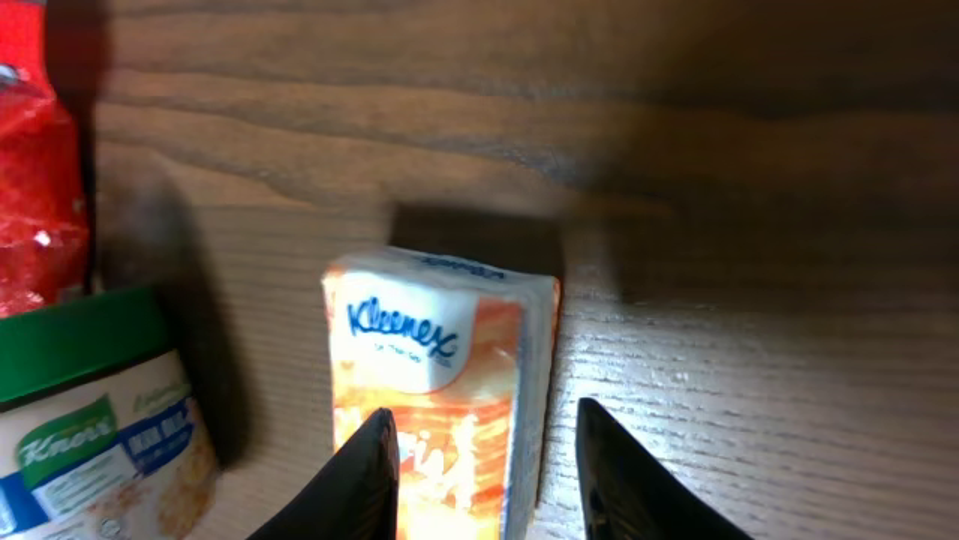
Which image direction, right or left, takes a centred tool away from the green Knorr lid? -> Right
If the hand sits mid-frame, which side of it, right or left, has more room to spare because of the green Knorr lid? -> Right
Does the part of the red snack bag at pixel column 45, row 233 fall inside the right half of the frame? -> No
